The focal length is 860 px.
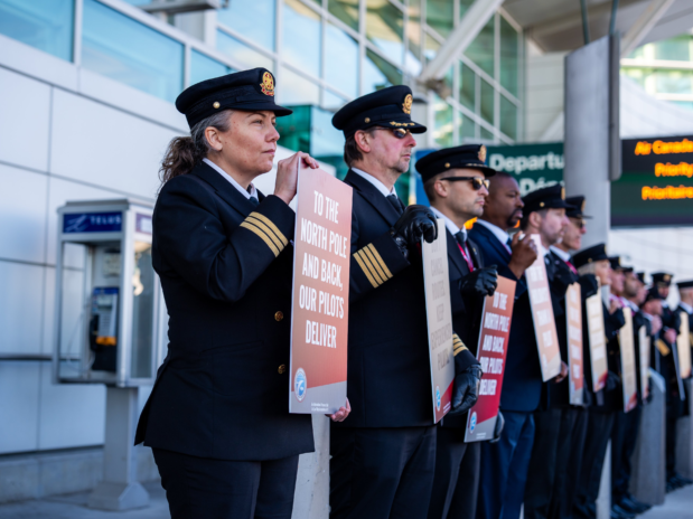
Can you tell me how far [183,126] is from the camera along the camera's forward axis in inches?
323

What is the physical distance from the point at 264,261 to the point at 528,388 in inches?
99.5

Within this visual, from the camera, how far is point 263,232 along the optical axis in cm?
228

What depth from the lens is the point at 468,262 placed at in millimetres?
3752

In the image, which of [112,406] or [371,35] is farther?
[371,35]

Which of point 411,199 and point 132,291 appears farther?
point 411,199

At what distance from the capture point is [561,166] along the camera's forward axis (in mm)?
10039

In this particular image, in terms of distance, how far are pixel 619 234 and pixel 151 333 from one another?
21293 millimetres

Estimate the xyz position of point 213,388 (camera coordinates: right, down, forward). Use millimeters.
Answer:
(-349, 338, 2262)

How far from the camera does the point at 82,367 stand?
21.8ft

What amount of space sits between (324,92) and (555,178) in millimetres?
4301

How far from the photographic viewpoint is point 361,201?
10.3 ft

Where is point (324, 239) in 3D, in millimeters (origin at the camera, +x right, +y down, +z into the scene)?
(-65, -57, 2511)

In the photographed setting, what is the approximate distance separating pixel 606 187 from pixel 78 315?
14.2 ft

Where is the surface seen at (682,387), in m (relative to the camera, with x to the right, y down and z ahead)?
(3.59, 1.37, 9.15)

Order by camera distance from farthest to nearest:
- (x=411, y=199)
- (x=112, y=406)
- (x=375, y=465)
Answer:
(x=411, y=199) > (x=112, y=406) > (x=375, y=465)

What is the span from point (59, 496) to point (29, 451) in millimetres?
404

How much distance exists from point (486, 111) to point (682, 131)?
11840mm

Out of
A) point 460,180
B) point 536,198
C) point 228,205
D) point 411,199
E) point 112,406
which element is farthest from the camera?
point 411,199

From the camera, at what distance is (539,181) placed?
33.1ft

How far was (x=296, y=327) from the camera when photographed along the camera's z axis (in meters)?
2.27

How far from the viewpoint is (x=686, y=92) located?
31628 millimetres
